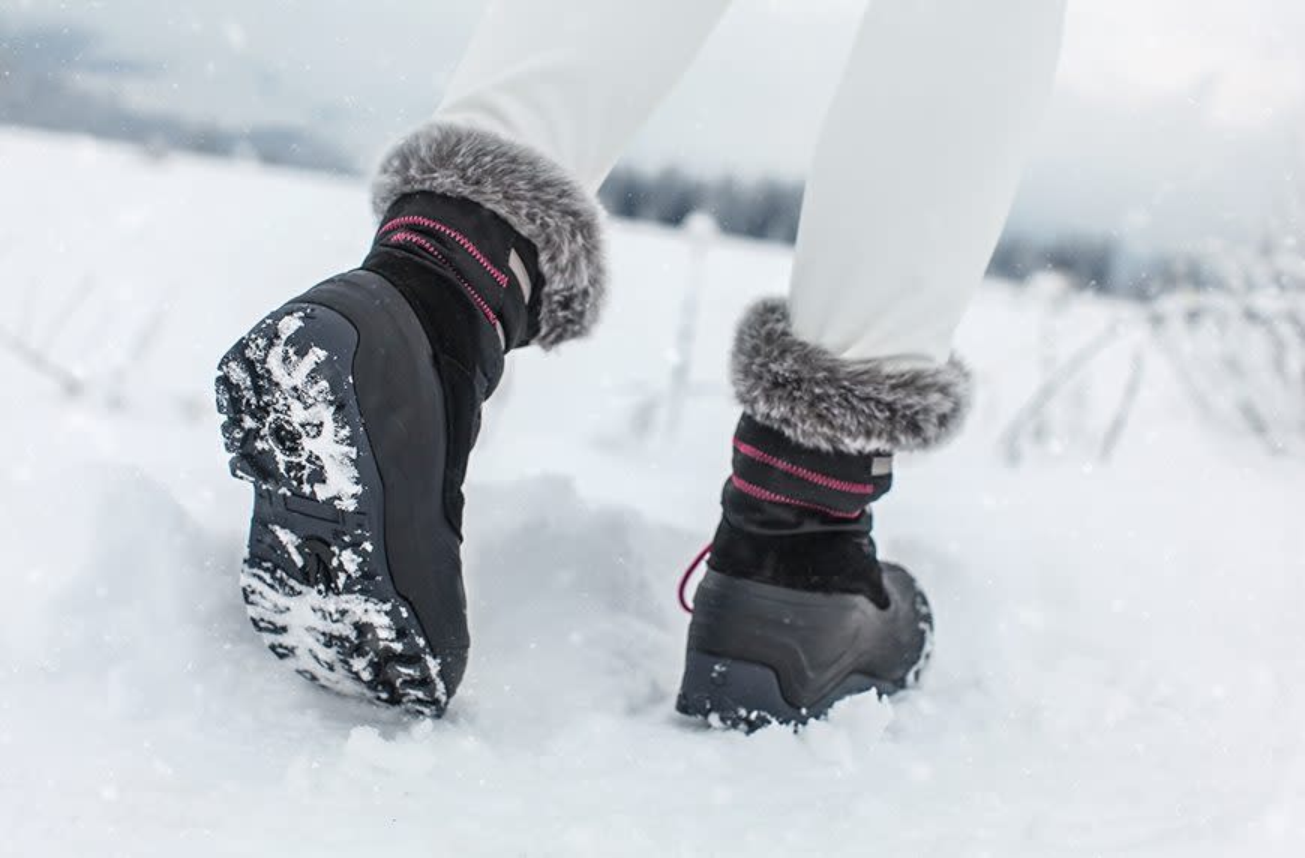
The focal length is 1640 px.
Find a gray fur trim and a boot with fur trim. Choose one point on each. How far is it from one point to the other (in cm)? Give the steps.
Gray fur trim: pixel (842, 392), depth ≈ 98.2 cm
Boot with fur trim: pixel (398, 408), depth ≈ 88.9 cm
Difference in the image plane ≈ 25.2 cm
Depth difference = 98.2 - 88.9 = 9.3 cm
Straight-line distance = sqrt(difference in the image plane^2 + depth difference^2) = sqrt(25.2^2 + 9.3^2) = 26.9 cm
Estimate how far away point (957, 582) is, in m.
1.22
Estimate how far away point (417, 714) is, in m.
0.93
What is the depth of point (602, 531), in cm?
119.1
